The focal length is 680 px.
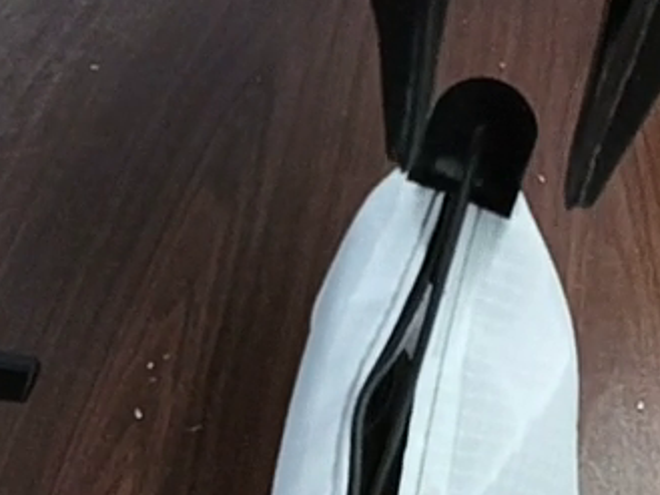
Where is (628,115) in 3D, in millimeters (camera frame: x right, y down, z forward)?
(60, -27, 127)

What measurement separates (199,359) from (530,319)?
0.475ft

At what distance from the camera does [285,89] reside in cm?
36.8

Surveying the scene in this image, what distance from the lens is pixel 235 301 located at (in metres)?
0.289

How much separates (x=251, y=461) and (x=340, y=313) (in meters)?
0.111

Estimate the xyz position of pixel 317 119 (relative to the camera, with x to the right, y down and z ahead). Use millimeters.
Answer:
(-7, -68, 353)

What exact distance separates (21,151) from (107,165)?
0.191ft

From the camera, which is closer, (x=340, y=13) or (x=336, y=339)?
(x=336, y=339)

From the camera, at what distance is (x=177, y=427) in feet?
0.840

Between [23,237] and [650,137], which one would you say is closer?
[23,237]

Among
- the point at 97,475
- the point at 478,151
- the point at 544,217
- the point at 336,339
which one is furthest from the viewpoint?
the point at 544,217

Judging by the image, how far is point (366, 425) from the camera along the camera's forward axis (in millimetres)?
140

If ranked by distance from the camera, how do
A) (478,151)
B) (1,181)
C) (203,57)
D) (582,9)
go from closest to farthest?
(478,151)
(1,181)
(203,57)
(582,9)

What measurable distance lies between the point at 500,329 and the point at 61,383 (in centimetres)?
18.7

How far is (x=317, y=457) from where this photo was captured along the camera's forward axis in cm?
13.5

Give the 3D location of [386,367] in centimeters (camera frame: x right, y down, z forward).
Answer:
(1.3, 2.7, 15.0)

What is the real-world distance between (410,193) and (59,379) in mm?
177

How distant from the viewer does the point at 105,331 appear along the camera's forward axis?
282 millimetres

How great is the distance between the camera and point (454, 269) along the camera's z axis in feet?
0.572

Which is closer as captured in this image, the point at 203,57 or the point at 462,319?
the point at 462,319

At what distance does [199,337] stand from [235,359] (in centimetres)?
1.9

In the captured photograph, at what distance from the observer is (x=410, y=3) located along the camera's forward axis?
125 mm

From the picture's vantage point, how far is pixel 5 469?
245 mm
